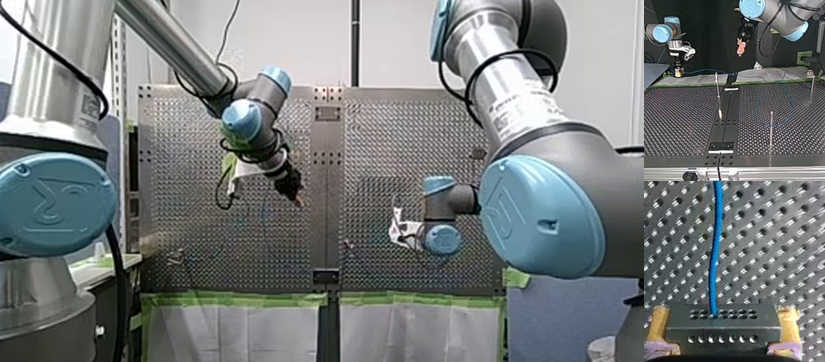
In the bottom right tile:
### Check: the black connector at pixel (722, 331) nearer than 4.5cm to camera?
no

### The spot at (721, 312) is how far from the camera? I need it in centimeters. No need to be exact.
I'd estimate 12cm.

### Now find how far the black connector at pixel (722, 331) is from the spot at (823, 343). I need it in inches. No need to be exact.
Straight line: 12in.

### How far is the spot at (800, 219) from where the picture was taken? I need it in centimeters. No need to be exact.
Estimated at 31cm.

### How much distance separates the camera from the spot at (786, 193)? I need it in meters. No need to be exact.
It's about 0.30m away.

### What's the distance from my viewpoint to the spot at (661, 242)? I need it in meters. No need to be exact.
It's about 0.34m away.

